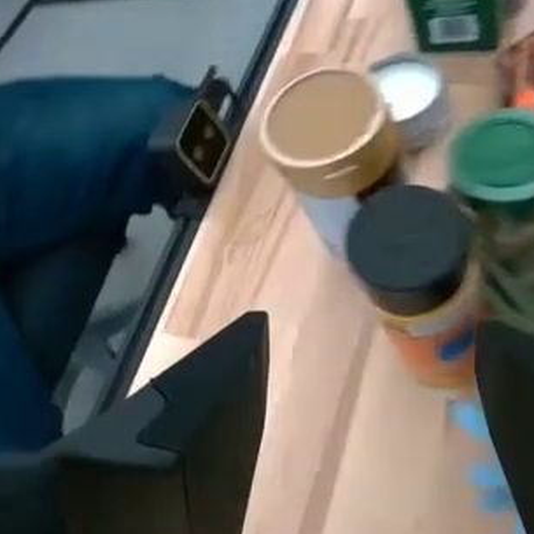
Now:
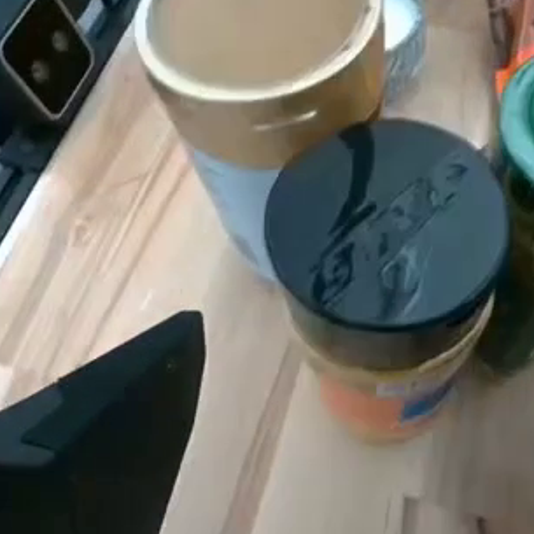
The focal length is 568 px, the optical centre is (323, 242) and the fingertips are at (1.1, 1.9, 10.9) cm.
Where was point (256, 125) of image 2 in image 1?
[326, 175]
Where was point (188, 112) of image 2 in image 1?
[289, 172]
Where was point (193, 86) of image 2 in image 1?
[290, 159]
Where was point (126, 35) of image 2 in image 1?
[246, 119]
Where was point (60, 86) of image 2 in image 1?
[210, 161]
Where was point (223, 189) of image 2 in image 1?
[316, 214]
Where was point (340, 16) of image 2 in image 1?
[361, 117]
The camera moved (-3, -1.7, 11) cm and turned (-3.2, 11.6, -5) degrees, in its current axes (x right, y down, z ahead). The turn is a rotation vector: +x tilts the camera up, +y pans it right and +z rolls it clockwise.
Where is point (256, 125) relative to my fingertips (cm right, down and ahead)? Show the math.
Same point in image 1: (326, 175)
Lens distortion: small
Corrected for the turn = (326, 175) rotated by (3.2, -11.6, 5) degrees = (217, 136)
Parallax in x = 217 - 256 = -39 px
Pixels from centre = 217 - 323 = -106 px
Depth = (focal length · move right - pixels from centre · move ahead) / parallax = (568 · (-3) - (-106) · 11) / (-39) = (-1704 - (-1166)) / (-39) = -538 / (-39) = 13.8 cm
Right of the camera = (x - centre x) · depth / focal length = (256 - 323) · 13.8 / 568 = -1.6 cm
Down from the camera = (y - centre y) · depth / focal length = (125 - 242) · 13.8 / 568 = -2.8 cm
From the fingertips = (right, down, depth) - fingertips = (-1.6, -2.8, 13.8) - (1.1, 1.9, 10.9) = (-2.7, -4.7, 2.9) cm
Would closing now pinch that exact spot? no
